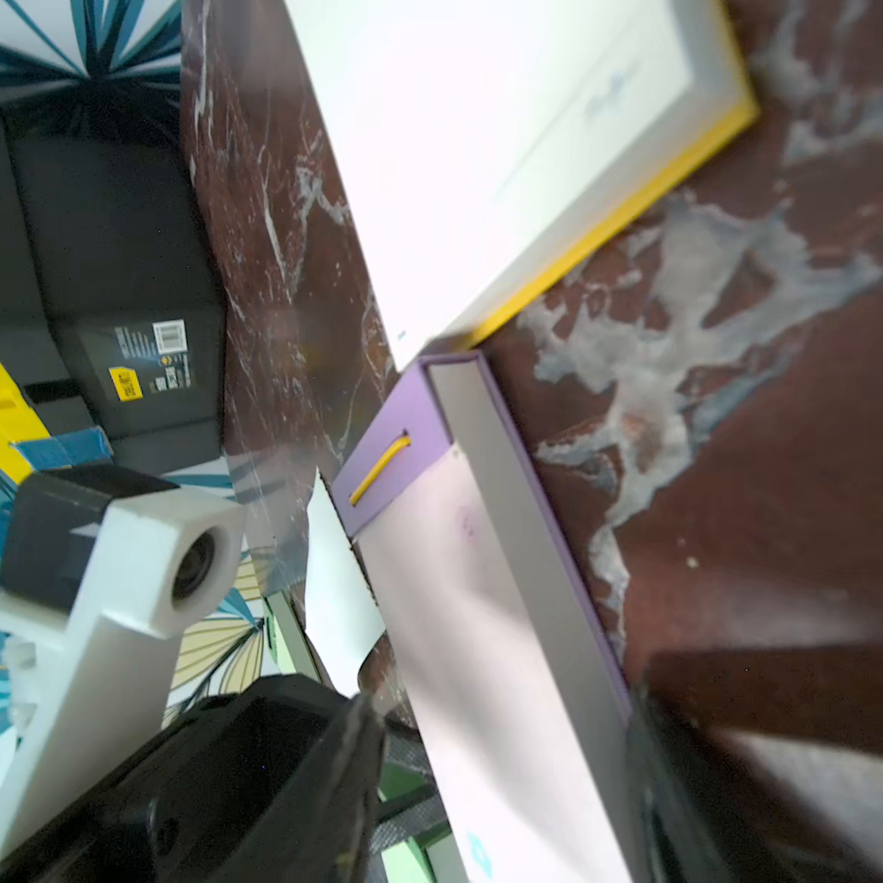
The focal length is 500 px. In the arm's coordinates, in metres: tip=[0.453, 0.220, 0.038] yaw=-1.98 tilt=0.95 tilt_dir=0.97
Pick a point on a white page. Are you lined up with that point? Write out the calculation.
White page: pixel (344, 630)
Where the gripper would land, going straight down: (536, 695)
Gap right in the picture ≈ -0.168 m
Gap up in the picture ≈ -0.096 m, ignoring height (the point only appears above the landing spot because of the viewpoint)
Picture right, in the arm's axes = (cos(yaw), sin(yaw)) = (cos(-1.98), sin(-1.98)) = (-0.398, -0.917)
Picture up, in the arm's axes = (-sin(yaw), cos(yaw)) = (0.917, -0.398)
Move = gap right · picture right + gap up · picture up = -0.168 · (-0.398, -0.917) + (-0.096) · (0.917, -0.398) = (-0.021, 0.192) m
Target = tip + move = (0.453, 0.220) + (-0.021, 0.192) = (0.432, 0.412) m
Distance to move = √((-0.021)² + 0.192²) = 0.193 m
Lined up (within 0.02 m)? 0.193 ≥ 0.02, so no
